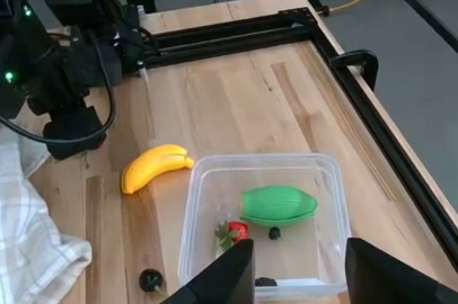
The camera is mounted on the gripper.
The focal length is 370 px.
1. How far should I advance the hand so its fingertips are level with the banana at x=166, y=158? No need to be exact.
Estimated 0.37 m.
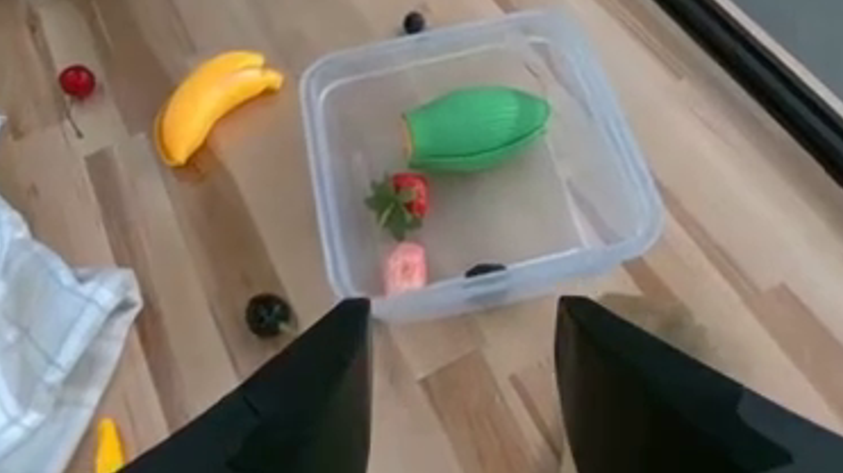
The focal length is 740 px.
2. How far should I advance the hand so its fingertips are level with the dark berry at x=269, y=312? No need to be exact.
Estimated 0.27 m.
